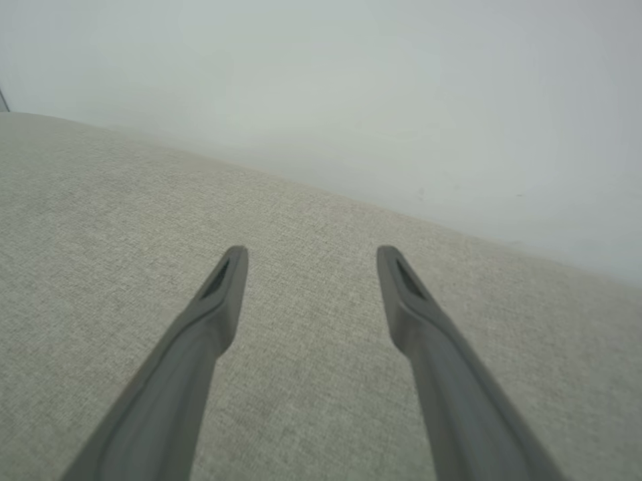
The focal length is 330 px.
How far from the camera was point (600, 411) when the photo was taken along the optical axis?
0.495 ft

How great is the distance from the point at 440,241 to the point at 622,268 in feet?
0.95

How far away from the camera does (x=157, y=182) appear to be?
0.28 meters

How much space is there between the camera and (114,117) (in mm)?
590

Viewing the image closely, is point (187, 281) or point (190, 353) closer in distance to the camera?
point (190, 353)

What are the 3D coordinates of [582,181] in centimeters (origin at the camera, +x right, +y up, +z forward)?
(28.0, 6.3, 34.9)

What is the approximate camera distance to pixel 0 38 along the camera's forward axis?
0.61 m

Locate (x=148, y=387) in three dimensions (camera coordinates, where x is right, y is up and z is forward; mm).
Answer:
(-34, -29, 62)

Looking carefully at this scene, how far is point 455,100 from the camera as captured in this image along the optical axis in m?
0.36

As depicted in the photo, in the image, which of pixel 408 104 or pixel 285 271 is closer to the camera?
pixel 285 271

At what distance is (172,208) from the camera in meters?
0.25

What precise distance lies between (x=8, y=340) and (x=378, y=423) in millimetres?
180

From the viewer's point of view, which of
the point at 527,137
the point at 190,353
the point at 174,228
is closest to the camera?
the point at 190,353

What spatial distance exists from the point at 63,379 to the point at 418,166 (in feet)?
1.29

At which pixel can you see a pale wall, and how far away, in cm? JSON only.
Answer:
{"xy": [352, 87], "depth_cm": 39.3}

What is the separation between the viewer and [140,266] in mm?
196

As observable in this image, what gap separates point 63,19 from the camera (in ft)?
1.69

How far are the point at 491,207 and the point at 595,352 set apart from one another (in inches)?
9.96
